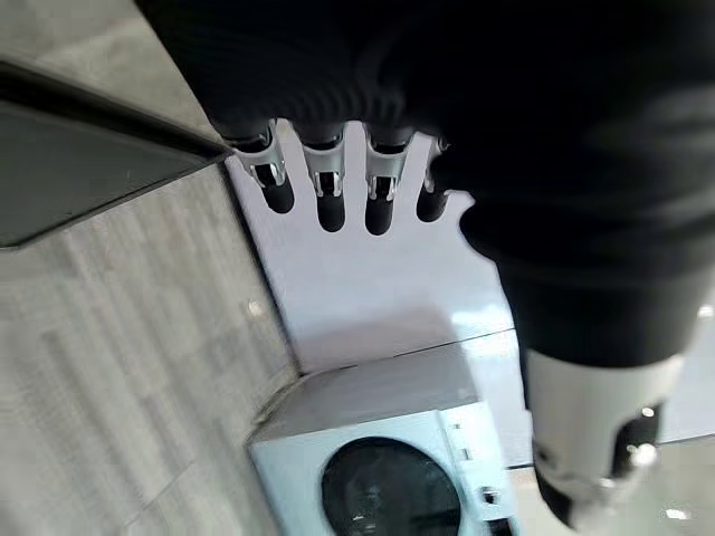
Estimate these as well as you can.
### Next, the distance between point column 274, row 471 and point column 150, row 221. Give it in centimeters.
Around 87.6 cm.

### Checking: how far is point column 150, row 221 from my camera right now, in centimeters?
Around 109.8 cm.

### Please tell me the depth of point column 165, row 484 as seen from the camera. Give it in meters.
Around 0.855 m.

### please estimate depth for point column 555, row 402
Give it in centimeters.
Around 7.2 cm.

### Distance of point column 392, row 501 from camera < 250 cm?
Yes.

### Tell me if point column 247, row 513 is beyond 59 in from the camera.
No.

